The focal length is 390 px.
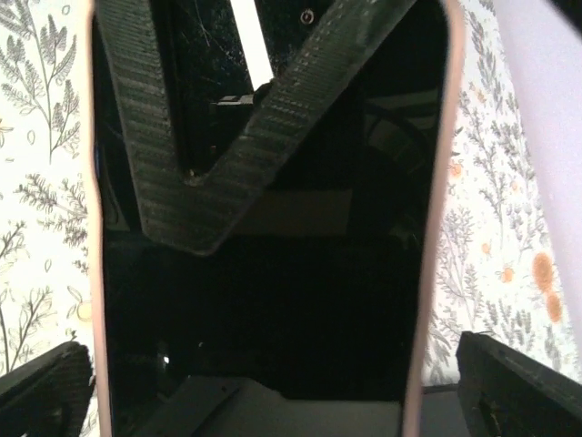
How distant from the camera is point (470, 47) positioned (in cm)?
40.0

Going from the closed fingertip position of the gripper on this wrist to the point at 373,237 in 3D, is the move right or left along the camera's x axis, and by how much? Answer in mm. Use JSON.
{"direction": "right", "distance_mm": 20}

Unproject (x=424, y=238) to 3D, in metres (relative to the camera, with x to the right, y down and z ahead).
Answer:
(0.027, 0.004, 0.080)

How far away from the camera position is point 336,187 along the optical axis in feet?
0.257

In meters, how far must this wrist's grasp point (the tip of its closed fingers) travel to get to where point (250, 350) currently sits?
0.013

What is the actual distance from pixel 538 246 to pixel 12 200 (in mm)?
462

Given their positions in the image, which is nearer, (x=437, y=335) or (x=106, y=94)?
(x=106, y=94)

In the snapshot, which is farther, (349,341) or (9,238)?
(9,238)

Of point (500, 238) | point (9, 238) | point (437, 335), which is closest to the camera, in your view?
point (9, 238)

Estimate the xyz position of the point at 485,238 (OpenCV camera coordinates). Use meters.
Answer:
(0.179, 0.018, 0.369)

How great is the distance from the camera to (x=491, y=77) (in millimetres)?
415

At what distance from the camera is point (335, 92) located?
68 millimetres

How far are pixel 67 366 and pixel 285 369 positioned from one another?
1.89 inches

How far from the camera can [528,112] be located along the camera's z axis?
1.439ft

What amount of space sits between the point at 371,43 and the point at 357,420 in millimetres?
78

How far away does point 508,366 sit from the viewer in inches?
3.10

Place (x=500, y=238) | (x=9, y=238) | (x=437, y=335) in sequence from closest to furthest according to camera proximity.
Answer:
(x=9, y=238) < (x=437, y=335) < (x=500, y=238)

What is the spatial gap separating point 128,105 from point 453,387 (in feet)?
1.048

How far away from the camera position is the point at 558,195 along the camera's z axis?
42.9 cm

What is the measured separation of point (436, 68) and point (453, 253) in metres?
0.297

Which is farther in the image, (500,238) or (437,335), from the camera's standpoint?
(500,238)

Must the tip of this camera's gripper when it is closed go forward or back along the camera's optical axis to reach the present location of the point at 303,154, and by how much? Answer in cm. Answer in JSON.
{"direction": "back", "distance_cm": 1.9}

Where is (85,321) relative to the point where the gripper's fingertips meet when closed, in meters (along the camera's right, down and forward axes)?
(-0.094, 0.014, 0.084)

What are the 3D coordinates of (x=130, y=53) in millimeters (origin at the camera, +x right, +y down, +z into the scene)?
(-28, -29, 67)

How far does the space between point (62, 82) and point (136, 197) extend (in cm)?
15.2

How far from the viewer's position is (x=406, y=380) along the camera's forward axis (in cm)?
8.6

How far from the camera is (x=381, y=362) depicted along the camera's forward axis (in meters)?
0.085
